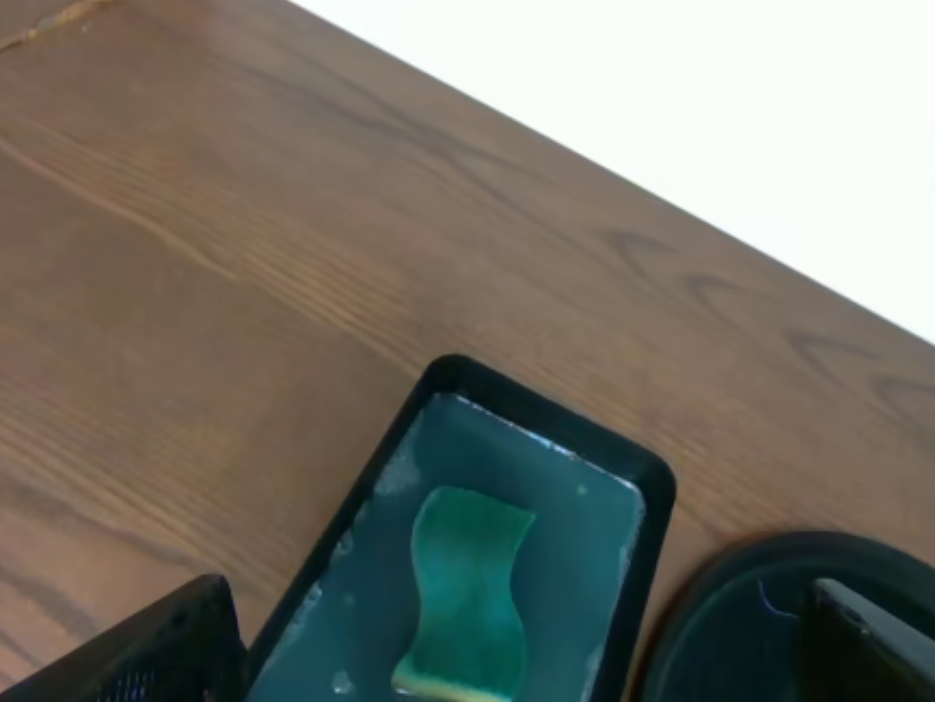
Q: In the wrist camera, up or down from the end effector centerline, how far is the sponge seen at x=461, y=668?
A: Down 23.8 centimeters.
Q: sideways offset the sponge seen at x=461, y=668 vs gripper
A: Left 3.0 centimeters.
Q: I'd like the distance from the camera to the sponge seen at x=461, y=668.
A: 37.6 centimeters.
